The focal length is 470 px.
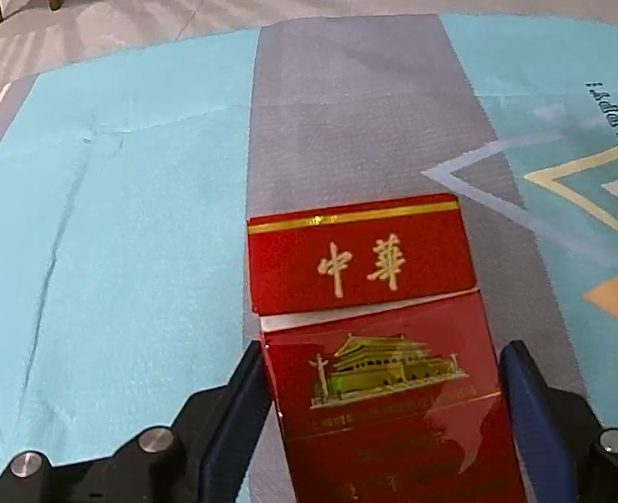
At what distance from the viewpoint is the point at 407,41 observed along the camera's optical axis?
36.1 centimetres

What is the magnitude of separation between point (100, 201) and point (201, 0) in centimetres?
108.3

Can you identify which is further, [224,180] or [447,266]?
[224,180]

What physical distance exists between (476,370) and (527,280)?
0.15 meters

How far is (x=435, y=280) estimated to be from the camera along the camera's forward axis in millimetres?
109

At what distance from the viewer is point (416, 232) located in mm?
112

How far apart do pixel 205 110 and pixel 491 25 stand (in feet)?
0.87

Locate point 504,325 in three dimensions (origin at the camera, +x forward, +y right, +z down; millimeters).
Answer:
(217, 96, 37)

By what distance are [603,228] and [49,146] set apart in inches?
15.94

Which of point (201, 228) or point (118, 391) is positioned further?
point (201, 228)

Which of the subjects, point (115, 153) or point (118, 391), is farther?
point (115, 153)

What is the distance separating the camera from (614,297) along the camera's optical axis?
0.705 feet

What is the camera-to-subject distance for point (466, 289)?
0.11m

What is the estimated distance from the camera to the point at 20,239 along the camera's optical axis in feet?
0.92

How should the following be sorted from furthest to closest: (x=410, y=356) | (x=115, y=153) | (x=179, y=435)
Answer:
(x=115, y=153), (x=410, y=356), (x=179, y=435)

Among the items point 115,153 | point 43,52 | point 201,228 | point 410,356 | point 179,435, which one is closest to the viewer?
point 179,435

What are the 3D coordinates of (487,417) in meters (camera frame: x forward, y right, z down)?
(0.101, 0.041, 0.040)

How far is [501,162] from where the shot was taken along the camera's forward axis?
27.6 cm

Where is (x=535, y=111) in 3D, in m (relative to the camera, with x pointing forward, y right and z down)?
(0.302, 0.162, -0.102)

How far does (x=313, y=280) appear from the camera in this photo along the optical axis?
0.361 feet

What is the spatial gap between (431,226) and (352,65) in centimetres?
27.0

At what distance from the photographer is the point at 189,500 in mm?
70
